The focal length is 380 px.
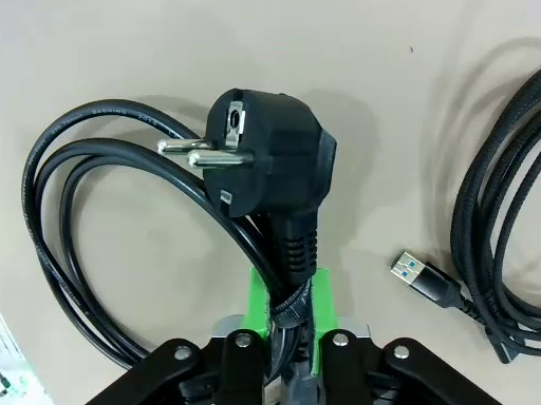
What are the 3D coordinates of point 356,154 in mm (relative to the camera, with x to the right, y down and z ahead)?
(35, -20, 154)

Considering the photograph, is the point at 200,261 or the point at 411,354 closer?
the point at 411,354

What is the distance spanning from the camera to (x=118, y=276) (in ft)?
0.653

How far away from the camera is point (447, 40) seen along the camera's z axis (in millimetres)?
130

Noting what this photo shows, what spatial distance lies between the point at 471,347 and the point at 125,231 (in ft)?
0.642

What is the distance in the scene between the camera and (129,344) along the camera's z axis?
0.686ft

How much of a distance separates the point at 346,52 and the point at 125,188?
0.391ft

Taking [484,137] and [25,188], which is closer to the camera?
[484,137]

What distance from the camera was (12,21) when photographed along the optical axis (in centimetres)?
15.5

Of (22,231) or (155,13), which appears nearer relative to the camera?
(155,13)

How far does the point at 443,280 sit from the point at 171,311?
0.465 feet

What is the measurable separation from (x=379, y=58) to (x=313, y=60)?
0.086ft

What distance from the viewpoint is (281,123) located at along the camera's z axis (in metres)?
0.098

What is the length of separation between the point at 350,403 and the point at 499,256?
0.101m

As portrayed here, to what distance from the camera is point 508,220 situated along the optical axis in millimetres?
131

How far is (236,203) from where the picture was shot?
10.8cm

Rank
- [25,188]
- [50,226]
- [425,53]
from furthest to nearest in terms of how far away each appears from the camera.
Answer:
1. [50,226]
2. [25,188]
3. [425,53]

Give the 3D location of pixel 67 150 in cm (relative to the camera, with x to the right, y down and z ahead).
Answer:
(-9.4, -2.4, 15.8)

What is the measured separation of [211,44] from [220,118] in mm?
57

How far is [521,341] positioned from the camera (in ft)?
0.522

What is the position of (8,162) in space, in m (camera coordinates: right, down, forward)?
(-0.153, -0.023, 0.186)

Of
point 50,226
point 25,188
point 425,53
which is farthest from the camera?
point 50,226

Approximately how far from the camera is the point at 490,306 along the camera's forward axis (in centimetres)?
15.2
